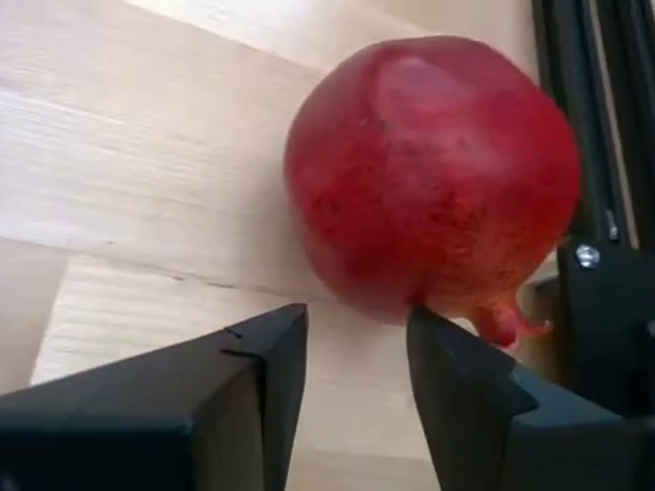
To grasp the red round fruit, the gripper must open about seventy-one millimetres.
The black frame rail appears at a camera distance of two hundred forty-five millimetres.
